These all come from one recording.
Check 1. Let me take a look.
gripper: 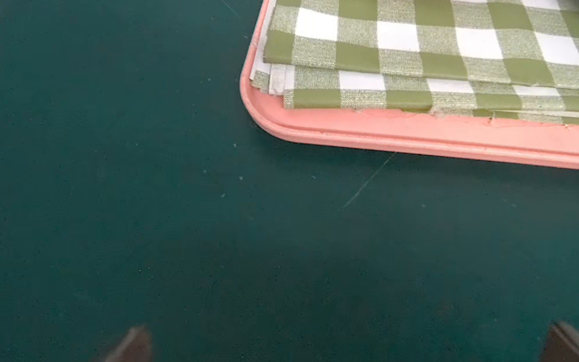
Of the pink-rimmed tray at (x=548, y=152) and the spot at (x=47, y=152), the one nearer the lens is the pink-rimmed tray at (x=548, y=152).
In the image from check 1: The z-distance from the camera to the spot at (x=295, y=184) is 18.3 centimetres.
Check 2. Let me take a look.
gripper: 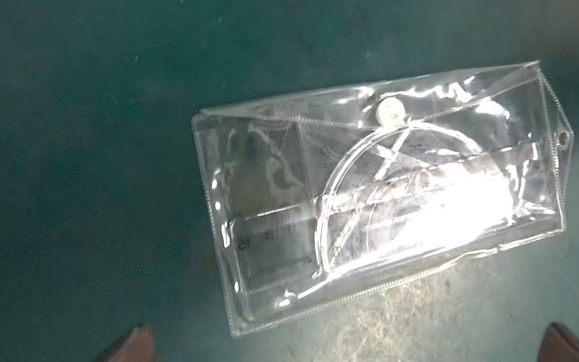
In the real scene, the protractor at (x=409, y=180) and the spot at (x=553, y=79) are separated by 9.9 centimetres, point to point.
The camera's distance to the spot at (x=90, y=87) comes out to 16.6 centimetres.
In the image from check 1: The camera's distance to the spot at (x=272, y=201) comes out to 18.1 centimetres.
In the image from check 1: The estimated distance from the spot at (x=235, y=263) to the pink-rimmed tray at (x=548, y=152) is 15.3 centimetres.
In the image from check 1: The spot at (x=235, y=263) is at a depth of 17.0 centimetres.
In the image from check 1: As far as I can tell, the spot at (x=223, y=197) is 18.4 centimetres from the camera.
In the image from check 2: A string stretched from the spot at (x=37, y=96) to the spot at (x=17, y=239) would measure 5.0 centimetres.
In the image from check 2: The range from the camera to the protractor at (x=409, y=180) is 18.3 centimetres.
